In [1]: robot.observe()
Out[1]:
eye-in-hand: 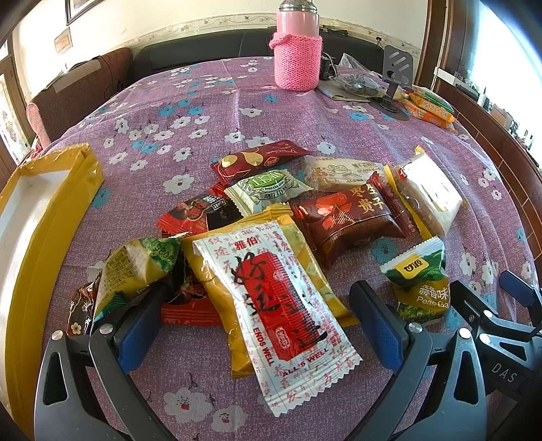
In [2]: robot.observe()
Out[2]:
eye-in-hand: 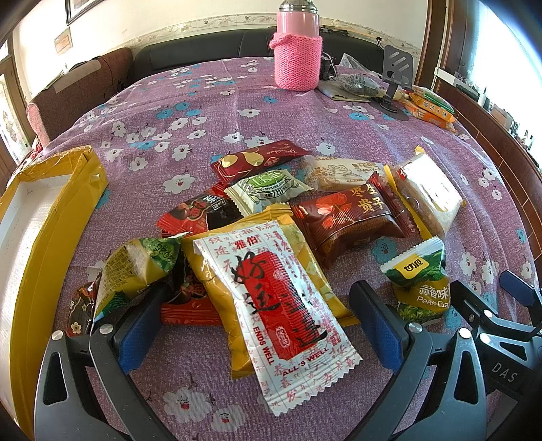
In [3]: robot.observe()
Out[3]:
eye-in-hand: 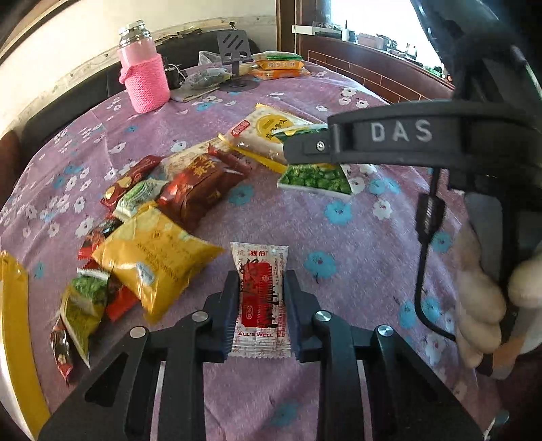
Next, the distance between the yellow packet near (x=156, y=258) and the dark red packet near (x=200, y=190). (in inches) 2.4
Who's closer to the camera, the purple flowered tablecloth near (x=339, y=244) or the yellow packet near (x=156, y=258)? yellow packet
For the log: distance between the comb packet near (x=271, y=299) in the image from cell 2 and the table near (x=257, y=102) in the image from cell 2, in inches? 10.0
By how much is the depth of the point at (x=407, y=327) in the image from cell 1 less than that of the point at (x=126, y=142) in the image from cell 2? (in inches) 5.7
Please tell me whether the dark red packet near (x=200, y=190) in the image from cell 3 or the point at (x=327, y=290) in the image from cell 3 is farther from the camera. dark red packet near (x=200, y=190) in the image from cell 3
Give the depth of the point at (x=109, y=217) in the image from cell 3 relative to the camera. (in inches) 5.8
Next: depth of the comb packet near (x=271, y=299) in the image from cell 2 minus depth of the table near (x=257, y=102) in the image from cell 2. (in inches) -7.0
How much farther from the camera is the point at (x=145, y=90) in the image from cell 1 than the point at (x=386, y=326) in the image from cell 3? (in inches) 11.1
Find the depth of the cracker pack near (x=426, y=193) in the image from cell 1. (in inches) 4.8
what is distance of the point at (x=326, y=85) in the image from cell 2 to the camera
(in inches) 11.8
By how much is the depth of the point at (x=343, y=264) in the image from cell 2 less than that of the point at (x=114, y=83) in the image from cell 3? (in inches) 28.0
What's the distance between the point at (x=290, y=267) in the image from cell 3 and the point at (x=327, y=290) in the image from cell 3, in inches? 1.1
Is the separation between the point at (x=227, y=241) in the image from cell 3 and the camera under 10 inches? Yep
